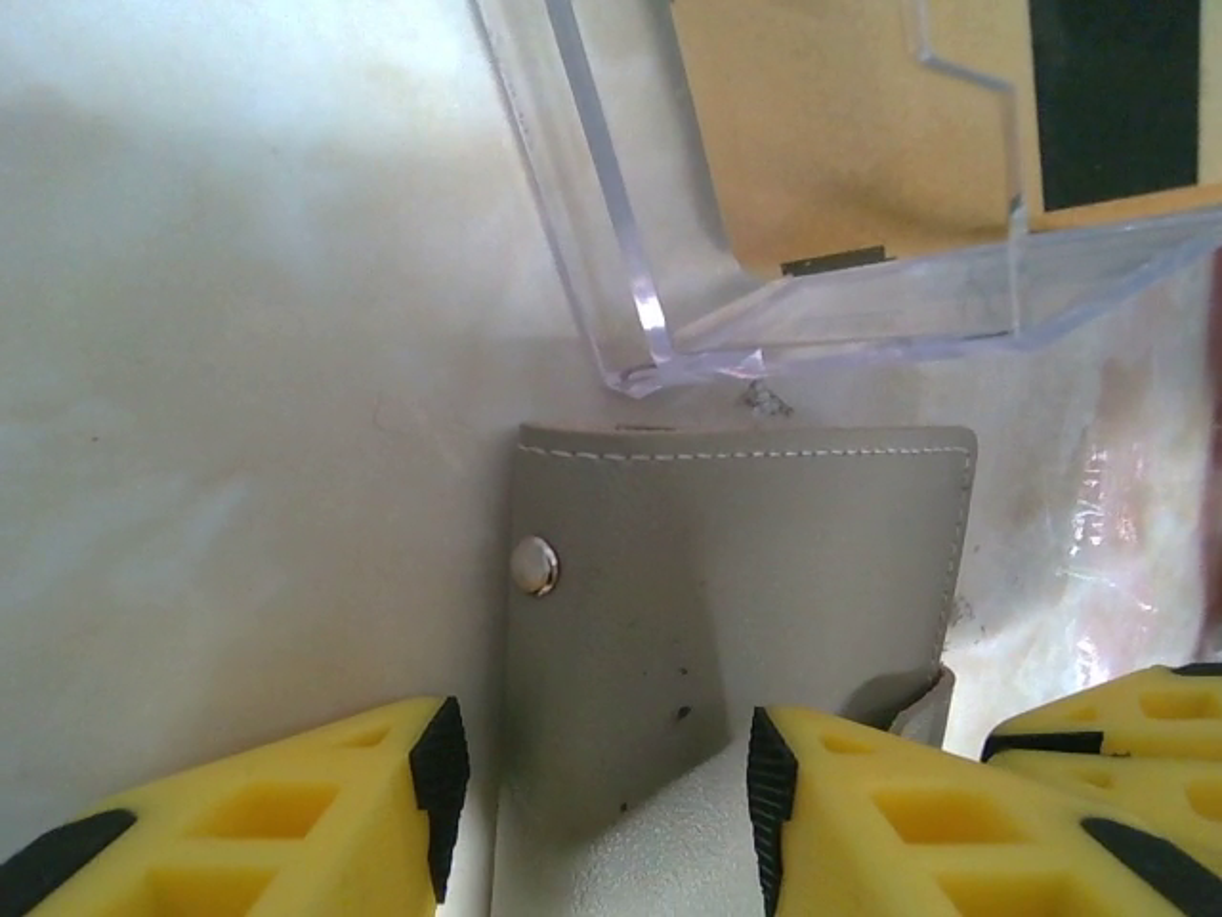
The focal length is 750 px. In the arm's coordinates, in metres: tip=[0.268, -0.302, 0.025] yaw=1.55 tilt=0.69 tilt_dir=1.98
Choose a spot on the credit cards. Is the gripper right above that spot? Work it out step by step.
Credit cards: pixel (858, 136)
Where the gripper would land: (605, 739)
Error right in the image ≈ 0.025 m
Error up in the image ≈ 0.073 m
Image right, in the arm's axes = (cos(yaw), sin(yaw)) = (cos(1.55), sin(1.55)) = (0.021, 1.000)
Image up, in the arm's axes = (-sin(yaw), cos(yaw)) = (-1.000, 0.021)
Move = error right × image right + error up × image up = 0.025 × (0.021, 1.000) + 0.073 × (-1.000, 0.021) = (-0.072, 0.027) m
New position = tip + move = (0.268, -0.302) + (-0.072, 0.027) = (0.196, -0.275) m
Distance to move = √((-0.072)² + 0.027²) = 0.077 m
Lined up (within 0.02 m)? 0.077 ≥ 0.02, so no
